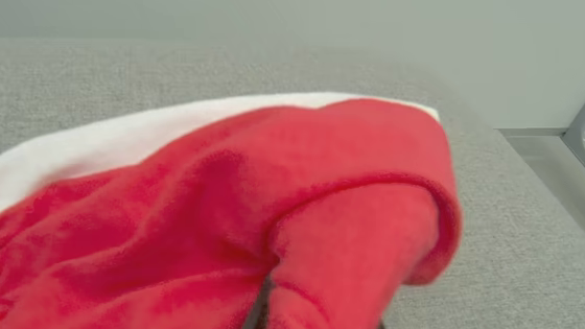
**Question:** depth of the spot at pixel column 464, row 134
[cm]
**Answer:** approx. 31.3 cm

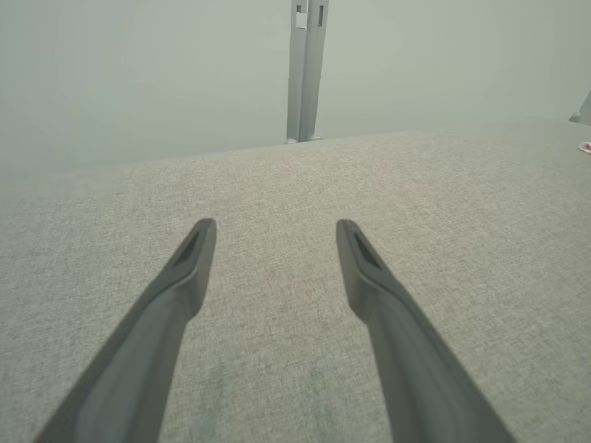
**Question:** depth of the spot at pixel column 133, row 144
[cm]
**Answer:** approx. 55.8 cm

